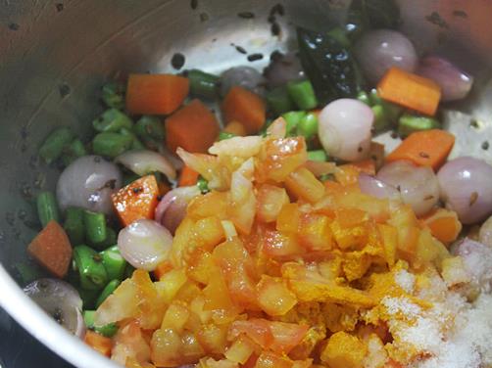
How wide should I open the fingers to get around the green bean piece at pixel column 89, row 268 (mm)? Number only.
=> 8
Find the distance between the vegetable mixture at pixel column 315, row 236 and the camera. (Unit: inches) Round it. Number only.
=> 14
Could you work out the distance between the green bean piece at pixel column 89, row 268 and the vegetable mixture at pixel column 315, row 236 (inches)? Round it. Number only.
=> 3
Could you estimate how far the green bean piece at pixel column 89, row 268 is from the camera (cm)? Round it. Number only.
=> 36
